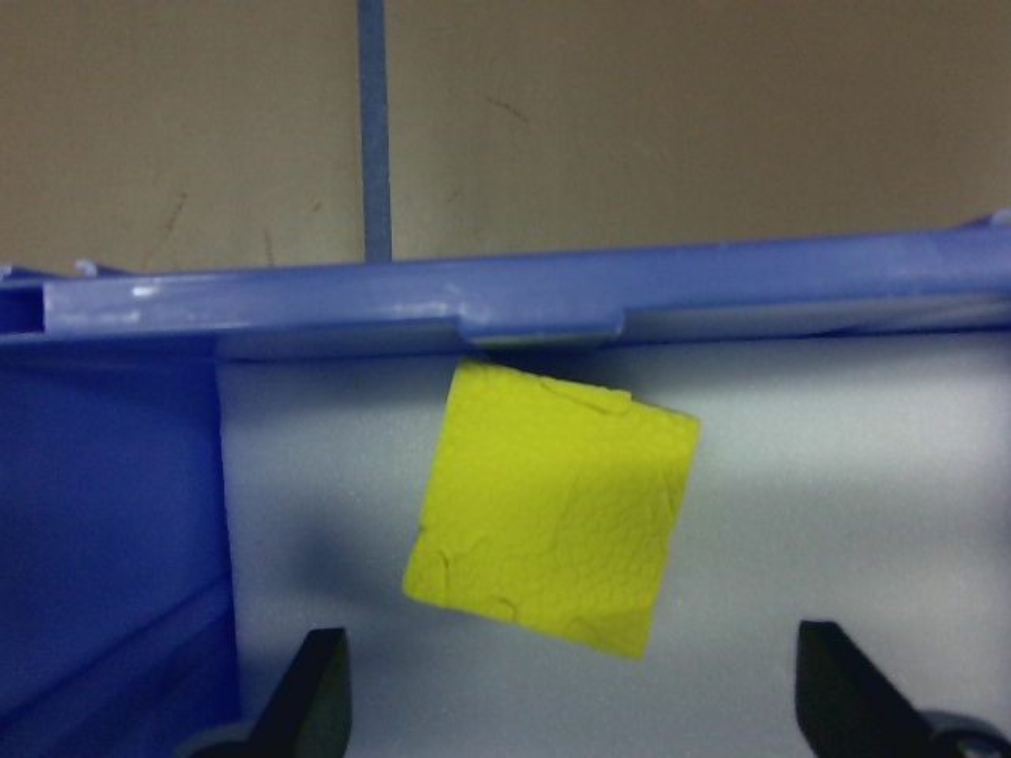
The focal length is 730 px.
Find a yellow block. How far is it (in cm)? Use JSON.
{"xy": [553, 502], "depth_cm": 17.5}
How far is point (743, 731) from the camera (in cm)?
23.5
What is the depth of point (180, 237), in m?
0.267
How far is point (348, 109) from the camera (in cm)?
26.5
